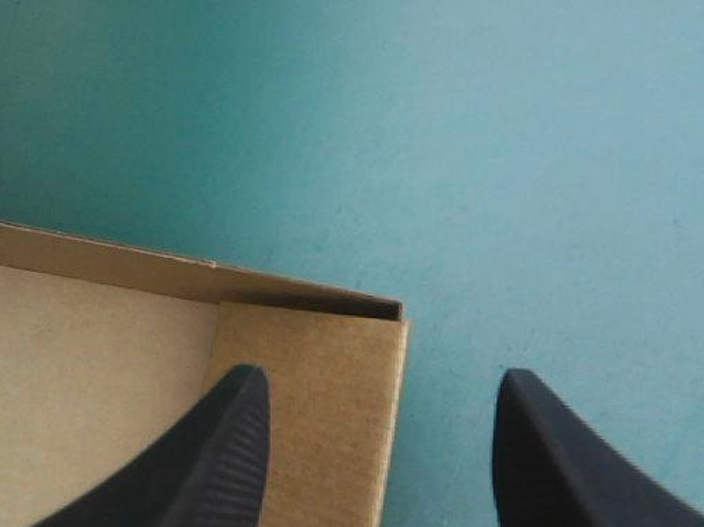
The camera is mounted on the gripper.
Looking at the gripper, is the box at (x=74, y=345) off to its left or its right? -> Left.
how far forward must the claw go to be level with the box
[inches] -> 7.3 inches.
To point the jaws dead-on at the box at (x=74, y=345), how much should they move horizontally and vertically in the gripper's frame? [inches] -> Left 5.7 inches / down 3.6 inches.
